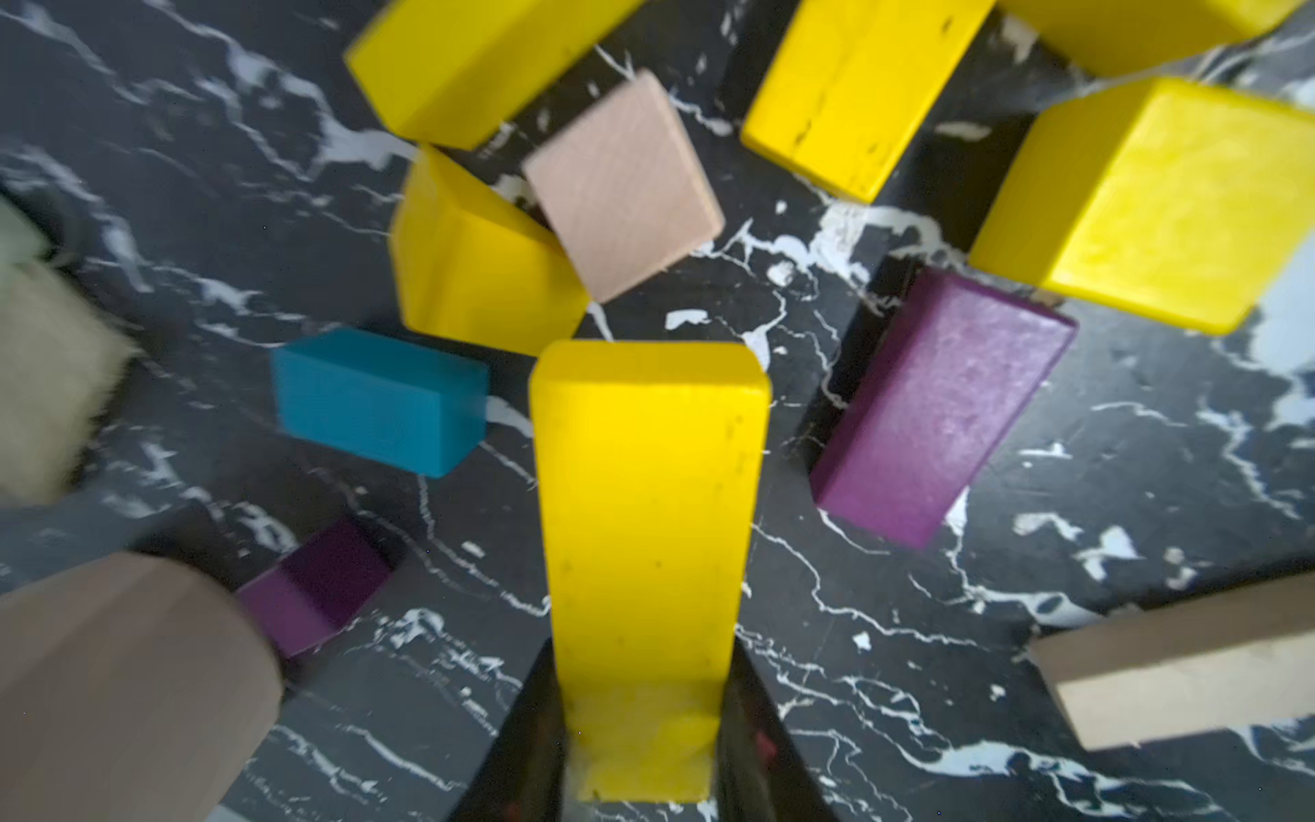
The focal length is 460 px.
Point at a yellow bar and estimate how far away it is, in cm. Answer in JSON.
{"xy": [650, 415], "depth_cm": 6.0}
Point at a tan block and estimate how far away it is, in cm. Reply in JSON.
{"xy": [618, 181], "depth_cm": 8.5}
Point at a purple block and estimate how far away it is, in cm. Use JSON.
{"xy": [970, 349], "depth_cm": 9.6}
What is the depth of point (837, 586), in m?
0.14
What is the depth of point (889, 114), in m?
0.09
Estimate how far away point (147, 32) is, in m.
0.12
